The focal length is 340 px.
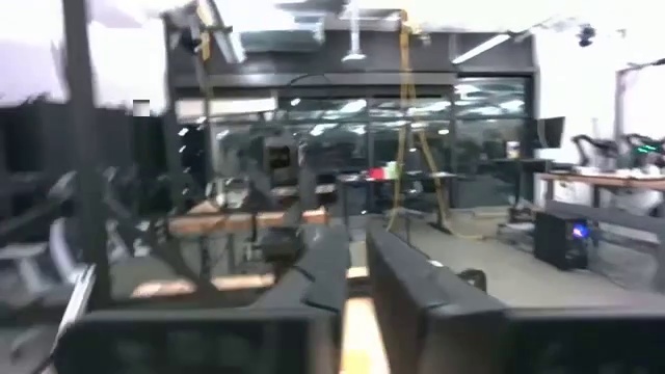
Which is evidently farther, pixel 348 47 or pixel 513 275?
pixel 348 47

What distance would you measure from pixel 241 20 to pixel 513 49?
373.6 cm

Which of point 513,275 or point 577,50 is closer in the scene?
point 513,275

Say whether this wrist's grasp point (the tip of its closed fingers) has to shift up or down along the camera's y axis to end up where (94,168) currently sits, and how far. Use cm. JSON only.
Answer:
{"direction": "up", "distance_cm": 4.8}

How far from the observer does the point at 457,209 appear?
4882 millimetres

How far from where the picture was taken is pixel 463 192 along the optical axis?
16.000 feet

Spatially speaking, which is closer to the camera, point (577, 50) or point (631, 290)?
point (631, 290)

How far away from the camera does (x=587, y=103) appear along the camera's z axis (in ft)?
14.673

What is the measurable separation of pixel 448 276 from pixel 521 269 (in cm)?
339.5

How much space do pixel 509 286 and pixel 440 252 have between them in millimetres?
942

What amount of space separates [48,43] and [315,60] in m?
2.841

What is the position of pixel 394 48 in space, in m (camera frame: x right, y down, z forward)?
(0.907, -1.898, 4.687)

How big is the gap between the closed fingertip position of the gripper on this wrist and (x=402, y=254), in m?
0.028

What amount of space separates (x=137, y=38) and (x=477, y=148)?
4.433m

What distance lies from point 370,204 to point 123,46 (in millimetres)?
3271

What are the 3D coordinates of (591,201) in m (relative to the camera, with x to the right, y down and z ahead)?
(2.638, 0.164, 3.359)

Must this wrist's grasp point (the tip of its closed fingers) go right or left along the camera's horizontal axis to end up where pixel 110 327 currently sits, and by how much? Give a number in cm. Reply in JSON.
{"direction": "left", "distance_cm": 3.2}

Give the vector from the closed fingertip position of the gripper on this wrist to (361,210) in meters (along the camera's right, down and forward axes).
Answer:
(0.409, 0.317, 4.346)

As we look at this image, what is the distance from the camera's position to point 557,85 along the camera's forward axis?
15.175 ft

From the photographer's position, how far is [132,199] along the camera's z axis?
191.5 centimetres

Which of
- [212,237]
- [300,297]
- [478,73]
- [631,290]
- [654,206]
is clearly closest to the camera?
[300,297]

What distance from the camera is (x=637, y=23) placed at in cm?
403.3

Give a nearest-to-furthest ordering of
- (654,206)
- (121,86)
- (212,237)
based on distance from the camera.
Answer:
(212,237) < (654,206) < (121,86)

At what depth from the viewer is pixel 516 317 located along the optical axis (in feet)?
0.122

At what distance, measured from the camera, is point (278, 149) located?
537mm

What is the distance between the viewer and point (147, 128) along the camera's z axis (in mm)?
3114

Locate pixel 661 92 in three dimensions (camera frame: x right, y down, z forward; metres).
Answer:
(3.072, -0.847, 3.100)
